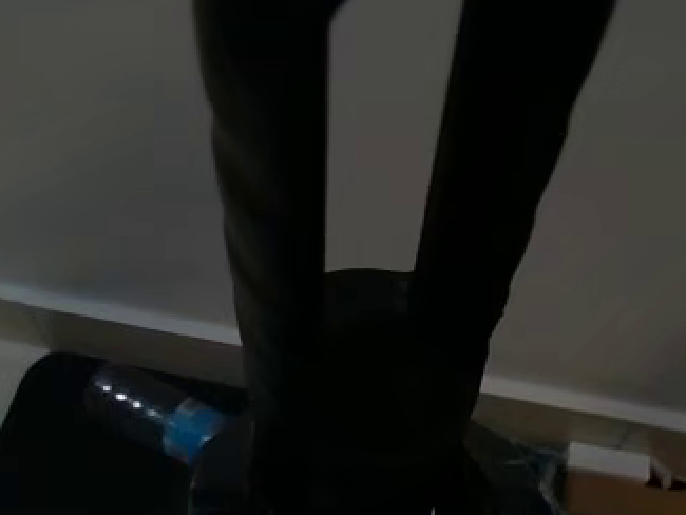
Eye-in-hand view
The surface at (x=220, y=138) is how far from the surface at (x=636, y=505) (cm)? Around 80.7 centimetres, point to point.
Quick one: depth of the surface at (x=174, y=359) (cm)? About 84.8 centimetres from the camera.
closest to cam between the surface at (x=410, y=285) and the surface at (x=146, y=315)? The surface at (x=410, y=285) is the nearer one.
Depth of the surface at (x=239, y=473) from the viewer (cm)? The camera is 8.8 centimetres from the surface at (x=239, y=473).
